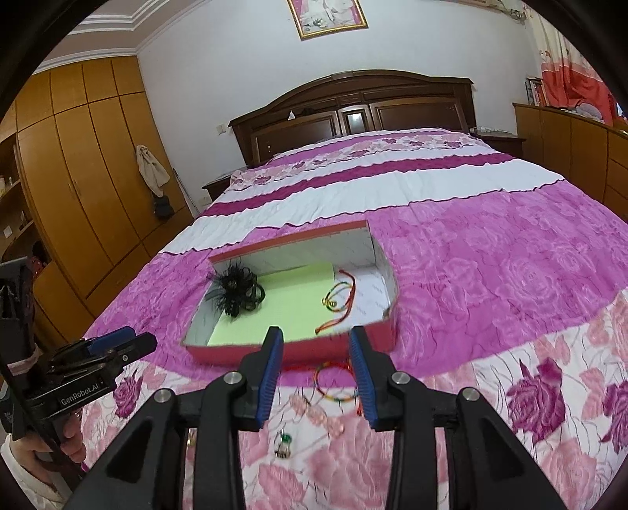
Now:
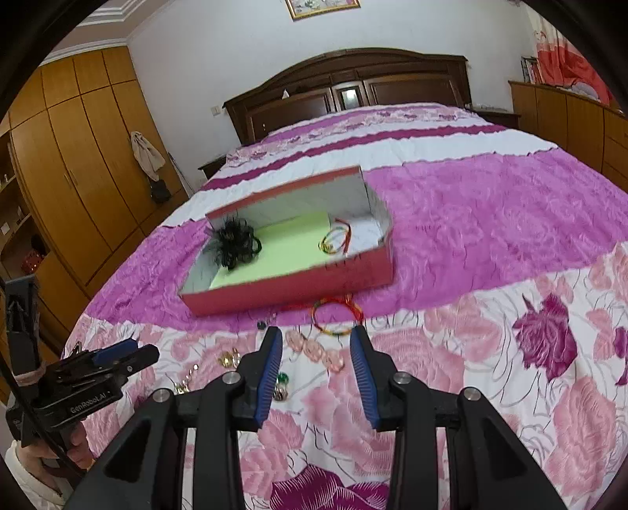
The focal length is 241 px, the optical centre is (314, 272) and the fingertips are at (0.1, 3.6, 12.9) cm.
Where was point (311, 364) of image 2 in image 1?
[313, 428]
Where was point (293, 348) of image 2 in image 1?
[296, 410]
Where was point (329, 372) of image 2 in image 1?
[330, 437]
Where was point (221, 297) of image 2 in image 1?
[225, 353]
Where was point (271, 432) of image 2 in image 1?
[275, 485]
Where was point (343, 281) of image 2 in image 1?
[346, 347]
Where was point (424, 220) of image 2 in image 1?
[429, 277]
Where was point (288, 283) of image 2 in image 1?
[291, 349]
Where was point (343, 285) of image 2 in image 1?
[346, 350]
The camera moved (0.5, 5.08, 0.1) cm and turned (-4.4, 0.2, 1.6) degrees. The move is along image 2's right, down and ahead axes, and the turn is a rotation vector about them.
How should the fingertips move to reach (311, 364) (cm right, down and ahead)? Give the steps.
In image 1: (313, 428)
Lens distortion: too large to triangulate
Estimated depth ≈ 20.8 cm
Right of the camera ≈ -0.3 cm
Down from the camera ≈ 8.4 cm
Offset = (right, down, depth) − fingertips = (-0.3, 8.4, 20.8) − (0.1, 3.6, 12.9) = (-0.4, 4.8, 7.9) cm
Would the fingertips close on that exact spot? no
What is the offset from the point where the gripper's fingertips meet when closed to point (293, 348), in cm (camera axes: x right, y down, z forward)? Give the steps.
In image 1: (296, 410)
Lens distortion: too large to triangulate
Estimated depth ≈ 22.8 cm
Right of the camera ≈ -2.1 cm
Down from the camera ≈ 7.4 cm
Offset = (right, down, depth) − fingertips = (-2.1, 7.4, 22.8) − (0.1, 3.6, 12.9) = (-2.2, 3.8, 9.9) cm
Would the fingertips close on that exact spot? no
